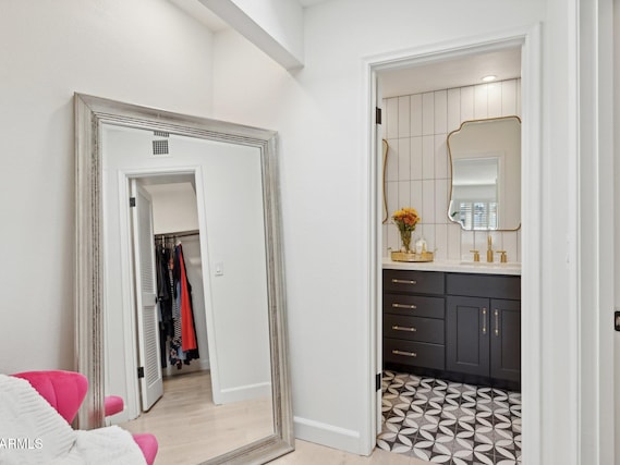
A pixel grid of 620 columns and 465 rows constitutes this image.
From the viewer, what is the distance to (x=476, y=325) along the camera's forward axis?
2.97m

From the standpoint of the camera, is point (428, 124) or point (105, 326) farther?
point (428, 124)

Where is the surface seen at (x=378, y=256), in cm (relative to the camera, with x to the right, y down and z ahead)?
(40, 14, 223)

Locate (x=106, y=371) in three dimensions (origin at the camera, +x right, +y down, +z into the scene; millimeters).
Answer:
(-833, 570, 1595)

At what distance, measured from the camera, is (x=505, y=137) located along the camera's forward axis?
3.36 metres

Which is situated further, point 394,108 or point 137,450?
point 394,108

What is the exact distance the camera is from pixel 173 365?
1.88 m

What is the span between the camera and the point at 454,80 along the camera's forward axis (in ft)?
10.9

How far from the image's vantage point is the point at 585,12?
1.19 metres

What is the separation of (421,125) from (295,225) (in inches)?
79.6

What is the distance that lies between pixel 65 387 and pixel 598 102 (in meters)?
1.90

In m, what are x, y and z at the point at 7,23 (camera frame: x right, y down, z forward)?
(-1.10, -0.76, 1.41)

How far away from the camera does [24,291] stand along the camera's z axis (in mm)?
1453

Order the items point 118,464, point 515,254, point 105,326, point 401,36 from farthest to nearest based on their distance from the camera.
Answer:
point 515,254, point 401,36, point 105,326, point 118,464

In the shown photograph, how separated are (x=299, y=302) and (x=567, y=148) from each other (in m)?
1.54

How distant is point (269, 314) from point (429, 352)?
1.60 meters

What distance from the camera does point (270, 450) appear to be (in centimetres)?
208

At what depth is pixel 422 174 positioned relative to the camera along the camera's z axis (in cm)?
369

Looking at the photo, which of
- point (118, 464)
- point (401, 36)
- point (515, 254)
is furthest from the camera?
point (515, 254)

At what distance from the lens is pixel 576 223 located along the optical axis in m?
1.20

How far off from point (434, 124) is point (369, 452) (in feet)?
9.21

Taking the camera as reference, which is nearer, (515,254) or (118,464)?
(118,464)

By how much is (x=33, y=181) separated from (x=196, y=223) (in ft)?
2.33
